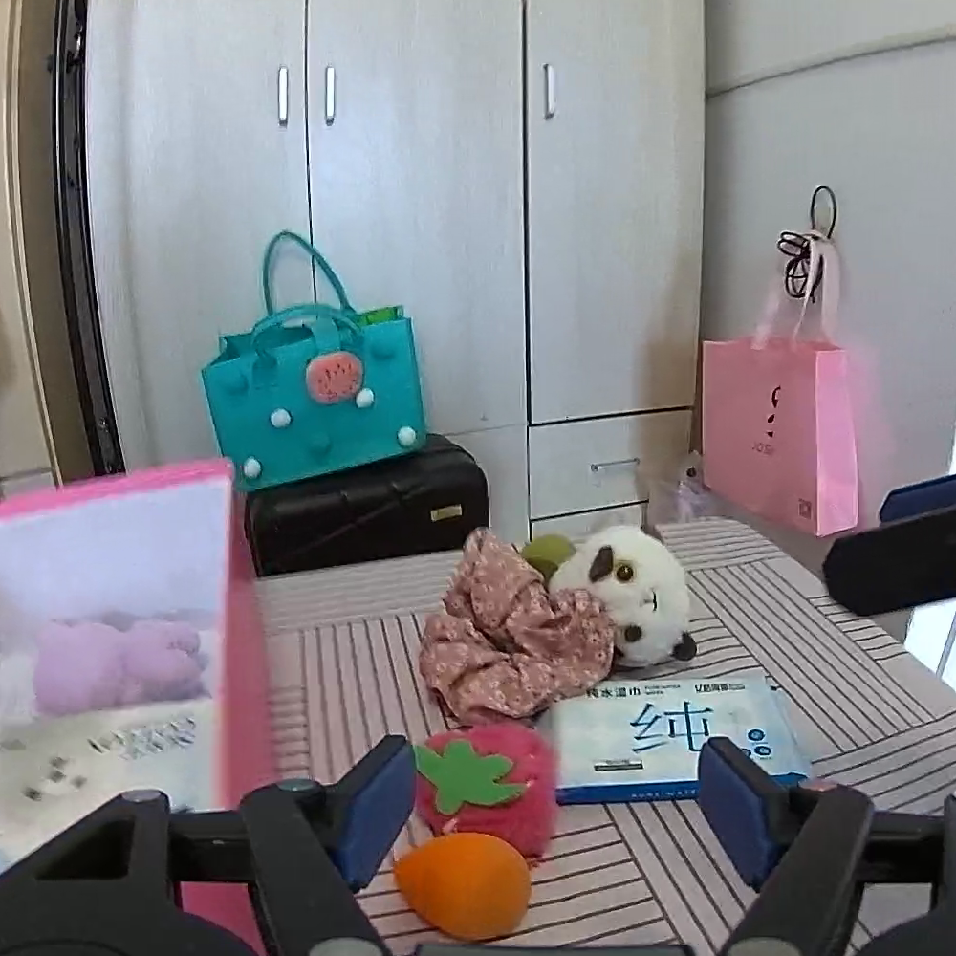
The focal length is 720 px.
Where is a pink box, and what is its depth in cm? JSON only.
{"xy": [155, 541], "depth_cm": 37.1}
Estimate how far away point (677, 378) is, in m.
1.323
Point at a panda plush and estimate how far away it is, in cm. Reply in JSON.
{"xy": [639, 579], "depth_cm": 36.0}
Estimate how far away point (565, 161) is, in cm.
104.5
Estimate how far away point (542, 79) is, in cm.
96.0
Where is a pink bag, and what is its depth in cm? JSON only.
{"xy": [776, 428], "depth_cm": 99.5}
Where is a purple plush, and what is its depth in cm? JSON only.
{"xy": [92, 665], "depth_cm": 31.8}
